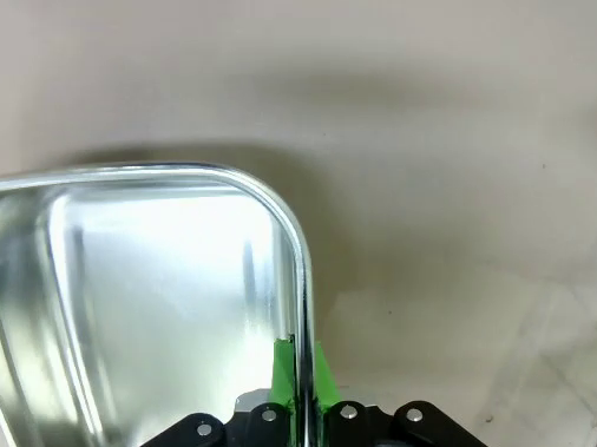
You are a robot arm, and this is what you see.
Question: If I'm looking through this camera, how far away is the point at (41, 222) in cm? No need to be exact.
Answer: I'd estimate 15 cm.

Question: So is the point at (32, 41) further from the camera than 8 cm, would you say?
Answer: Yes.

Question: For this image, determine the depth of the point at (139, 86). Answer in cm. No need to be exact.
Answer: Depth: 16 cm.

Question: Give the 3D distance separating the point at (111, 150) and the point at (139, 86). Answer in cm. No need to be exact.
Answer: roughly 3 cm

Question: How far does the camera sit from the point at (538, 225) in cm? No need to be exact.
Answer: The camera is 16 cm from the point at (538, 225).

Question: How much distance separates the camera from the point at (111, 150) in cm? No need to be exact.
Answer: About 16 cm from the camera.

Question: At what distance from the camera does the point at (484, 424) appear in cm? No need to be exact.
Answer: It's about 18 cm away.

